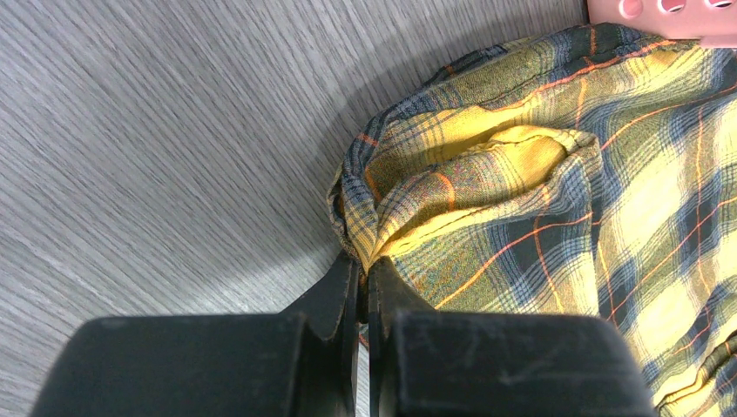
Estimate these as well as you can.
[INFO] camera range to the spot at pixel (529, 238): 19.3 cm
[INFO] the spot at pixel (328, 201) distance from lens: 14.1 cm
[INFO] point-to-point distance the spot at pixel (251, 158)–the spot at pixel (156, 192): 3.2 cm
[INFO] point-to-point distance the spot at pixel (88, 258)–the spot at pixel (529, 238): 18.7 cm
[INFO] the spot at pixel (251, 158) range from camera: 13.0 cm
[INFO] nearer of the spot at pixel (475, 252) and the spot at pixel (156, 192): the spot at pixel (156, 192)
